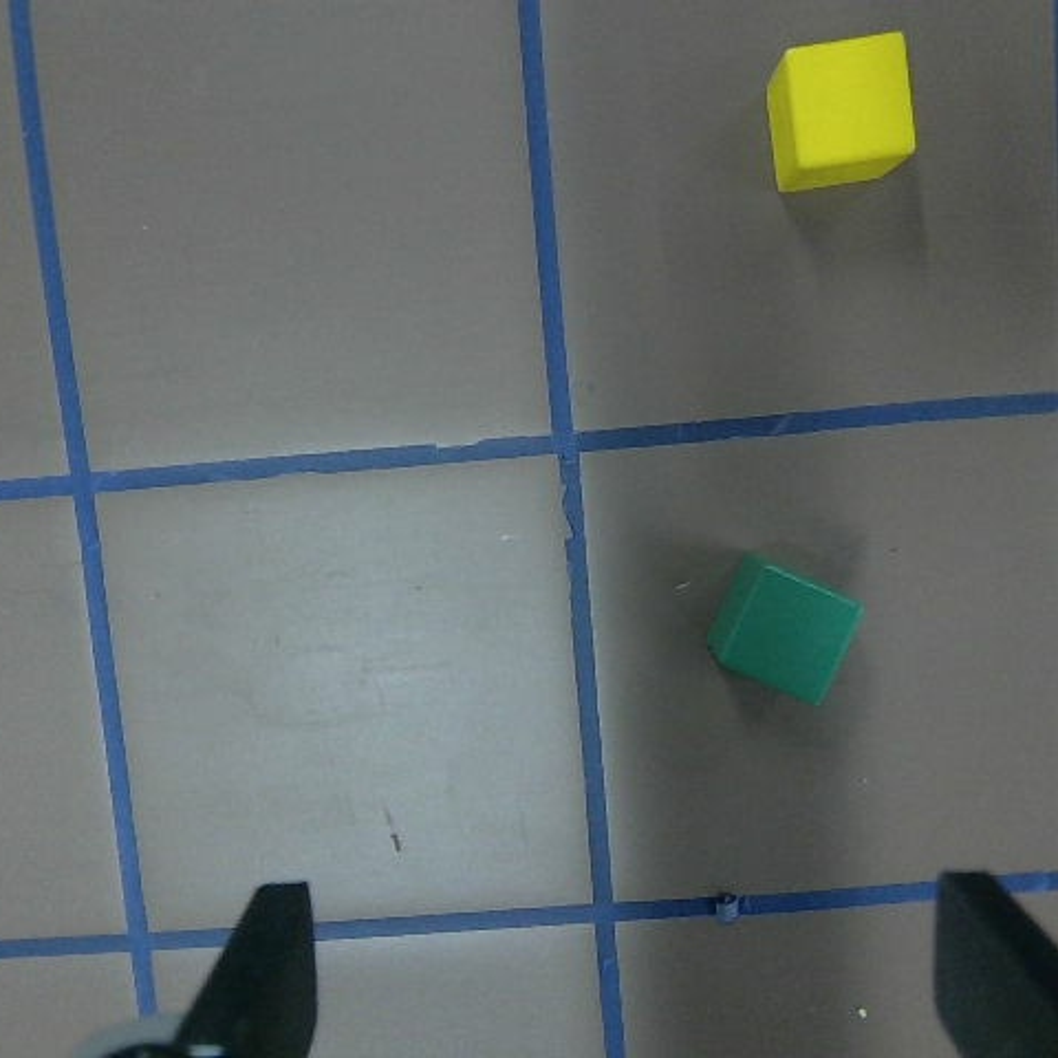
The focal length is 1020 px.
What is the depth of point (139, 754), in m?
0.52
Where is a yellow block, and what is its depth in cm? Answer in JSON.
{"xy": [836, 98], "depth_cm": 42.5}
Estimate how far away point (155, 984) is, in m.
0.53
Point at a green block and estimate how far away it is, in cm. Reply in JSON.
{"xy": [783, 629], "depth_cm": 44.8}
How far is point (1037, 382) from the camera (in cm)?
48.3
